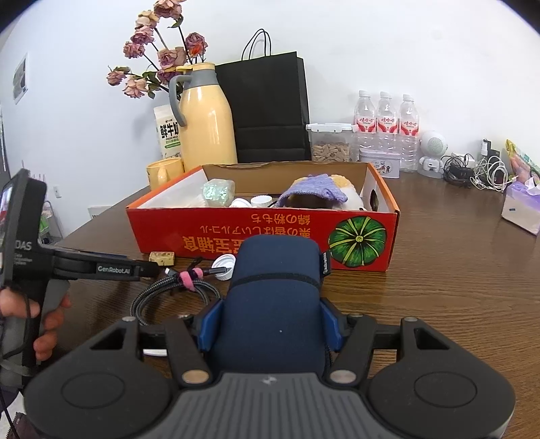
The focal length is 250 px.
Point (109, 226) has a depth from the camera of 45 centimeters.
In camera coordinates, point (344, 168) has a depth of 42 centimeters.
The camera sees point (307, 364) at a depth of 9 centimeters.
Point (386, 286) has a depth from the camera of 23 centimeters.
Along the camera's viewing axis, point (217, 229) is 27 centimeters out.
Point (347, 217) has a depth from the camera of 23 centimeters.
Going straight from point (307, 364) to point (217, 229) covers 20 centimeters.
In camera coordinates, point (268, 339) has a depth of 10 centimeters.
